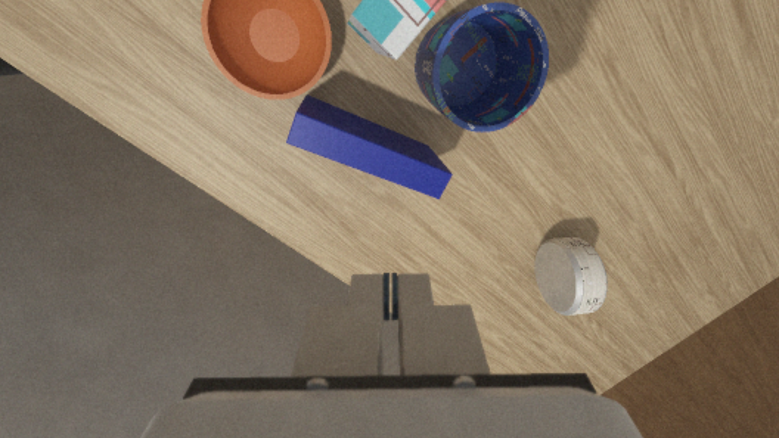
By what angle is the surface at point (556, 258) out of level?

90°

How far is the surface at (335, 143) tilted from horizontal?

0°

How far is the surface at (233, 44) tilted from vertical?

46°

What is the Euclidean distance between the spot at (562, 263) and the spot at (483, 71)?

8.6 inches

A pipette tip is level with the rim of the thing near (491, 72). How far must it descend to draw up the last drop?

2.9 inches

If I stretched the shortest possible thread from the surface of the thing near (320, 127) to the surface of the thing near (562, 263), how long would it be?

6.9 inches

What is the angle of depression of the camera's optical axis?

60°

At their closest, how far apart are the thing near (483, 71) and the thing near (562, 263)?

6.8 inches

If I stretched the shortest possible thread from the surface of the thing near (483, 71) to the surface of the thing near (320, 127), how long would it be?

1.4 inches

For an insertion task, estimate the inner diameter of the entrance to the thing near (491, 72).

3.0 inches

